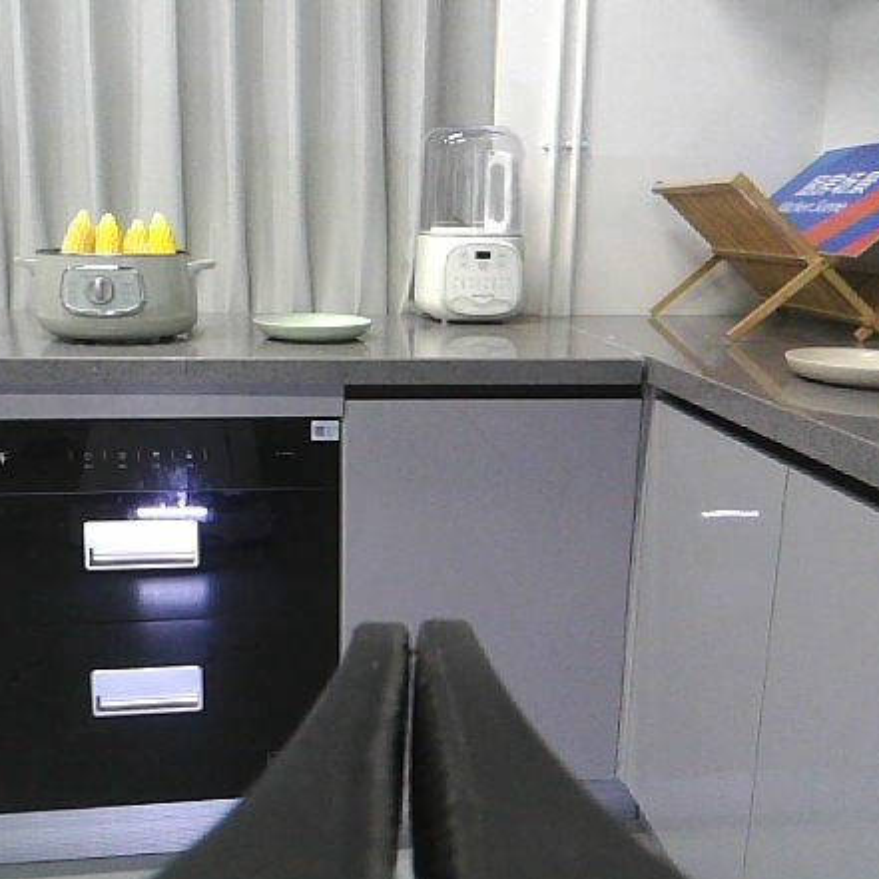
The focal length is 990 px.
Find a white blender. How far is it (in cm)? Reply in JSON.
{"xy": [469, 228], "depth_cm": 190.0}
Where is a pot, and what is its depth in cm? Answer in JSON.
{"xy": [98, 297], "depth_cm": 147.4}
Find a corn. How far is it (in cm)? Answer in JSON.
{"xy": [80, 238], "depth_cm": 161.0}
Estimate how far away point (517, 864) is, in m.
0.069
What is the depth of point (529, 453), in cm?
152.8
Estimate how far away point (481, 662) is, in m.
0.104
